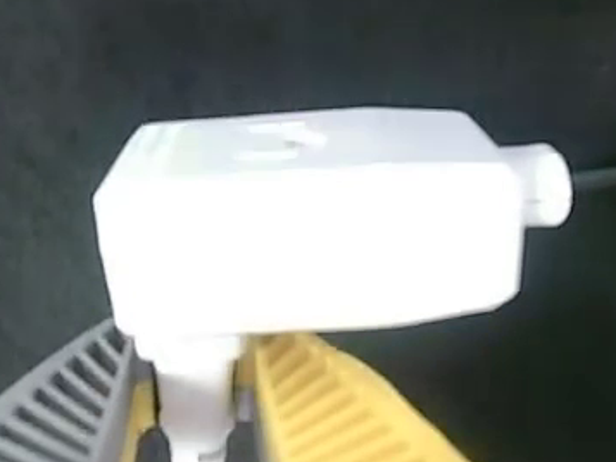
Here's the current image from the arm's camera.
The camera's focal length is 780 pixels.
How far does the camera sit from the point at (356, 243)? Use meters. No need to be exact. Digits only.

0.10

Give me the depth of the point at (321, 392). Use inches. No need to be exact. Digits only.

4

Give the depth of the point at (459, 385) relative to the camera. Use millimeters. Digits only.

166

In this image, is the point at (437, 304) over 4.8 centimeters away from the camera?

yes

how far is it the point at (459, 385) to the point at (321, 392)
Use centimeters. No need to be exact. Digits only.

7

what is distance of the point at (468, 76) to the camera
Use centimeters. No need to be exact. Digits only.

16

